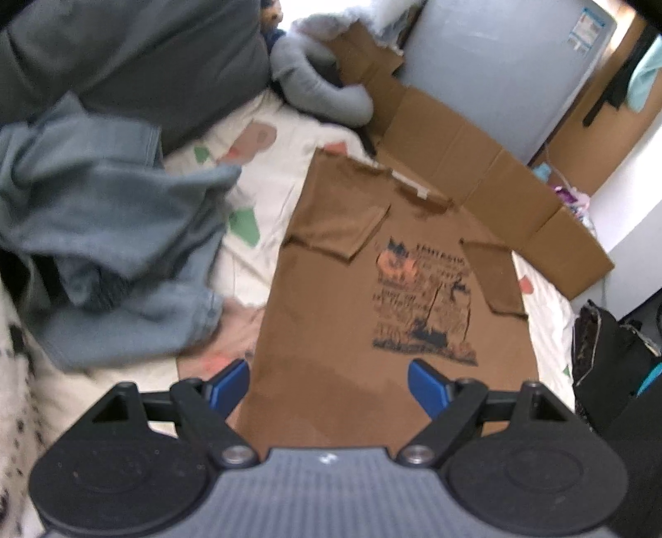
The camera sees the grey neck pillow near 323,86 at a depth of 56.0 cm.
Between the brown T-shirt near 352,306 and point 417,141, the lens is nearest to the brown T-shirt near 352,306.
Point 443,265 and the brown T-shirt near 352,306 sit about 24.0 cm from each other.
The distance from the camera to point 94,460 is 4.5 cm.
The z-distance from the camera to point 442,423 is 6.9 cm.
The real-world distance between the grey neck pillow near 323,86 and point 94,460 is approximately 70.8 cm.
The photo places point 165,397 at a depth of 8.4 cm.
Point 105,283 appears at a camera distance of 29.8 cm.
